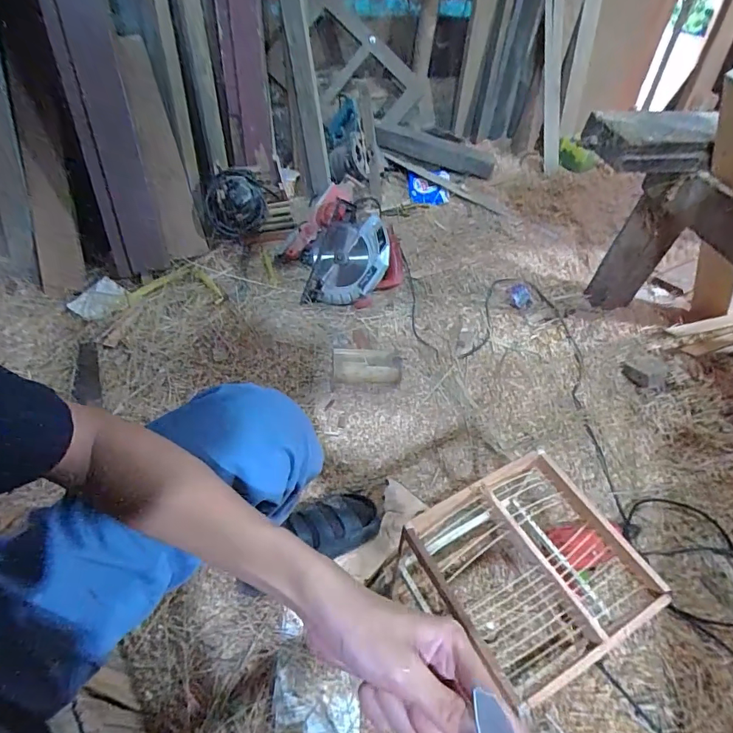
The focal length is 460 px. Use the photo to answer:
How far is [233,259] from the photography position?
52.05 inches

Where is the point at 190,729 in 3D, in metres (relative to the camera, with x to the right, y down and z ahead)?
(-0.252, 0.519, 0.663)

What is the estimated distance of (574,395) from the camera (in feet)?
3.67

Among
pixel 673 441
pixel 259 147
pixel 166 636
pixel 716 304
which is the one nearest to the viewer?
pixel 166 636

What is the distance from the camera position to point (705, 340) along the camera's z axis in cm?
106.8

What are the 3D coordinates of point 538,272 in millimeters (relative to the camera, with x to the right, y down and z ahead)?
(538, -294, 1451)

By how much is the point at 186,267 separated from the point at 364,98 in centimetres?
98.7

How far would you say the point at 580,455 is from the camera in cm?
101.6

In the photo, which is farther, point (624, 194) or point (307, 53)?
point (624, 194)

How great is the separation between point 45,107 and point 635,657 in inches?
64.31

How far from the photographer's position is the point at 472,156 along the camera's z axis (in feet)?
5.40

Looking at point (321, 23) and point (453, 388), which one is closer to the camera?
point (453, 388)

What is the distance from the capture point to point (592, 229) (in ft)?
5.30

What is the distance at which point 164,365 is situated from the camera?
1.09 metres

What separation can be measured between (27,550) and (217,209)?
1.08 m

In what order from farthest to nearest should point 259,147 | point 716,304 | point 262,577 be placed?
point 259,147
point 716,304
point 262,577

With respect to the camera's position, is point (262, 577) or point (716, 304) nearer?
point (262, 577)

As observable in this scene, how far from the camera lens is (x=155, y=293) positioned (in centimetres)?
121.0

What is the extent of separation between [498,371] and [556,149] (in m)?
1.07

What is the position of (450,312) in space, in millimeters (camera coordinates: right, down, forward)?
(234, -151, 1289)

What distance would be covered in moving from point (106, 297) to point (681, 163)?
52.29 inches

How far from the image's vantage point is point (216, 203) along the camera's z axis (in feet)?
4.21

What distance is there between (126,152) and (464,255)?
38.85 inches
